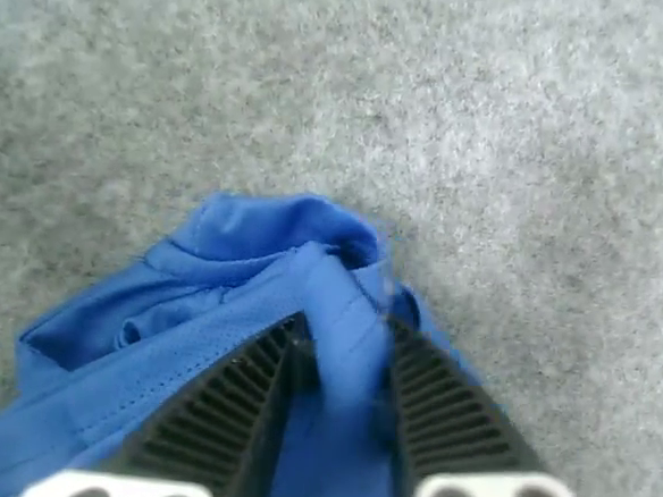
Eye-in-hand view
[INFO] pixel (174, 107) camera range (mm): 144
[INFO] pixel (204, 328) z-depth (mm): 130
[INFO] pixel (411, 302) range from camera (mm): 142
[INFO] depth of pixel (63, 314) (mm): 135
[INFO] closer: pixel (58, 453) or pixel (317, 131): pixel (58, 453)
[INFO] pixel (596, 76) camera depth (mm): 160
[INFO] Euclidean distance pixel (58, 453) to pixel (411, 302) (mm): 96
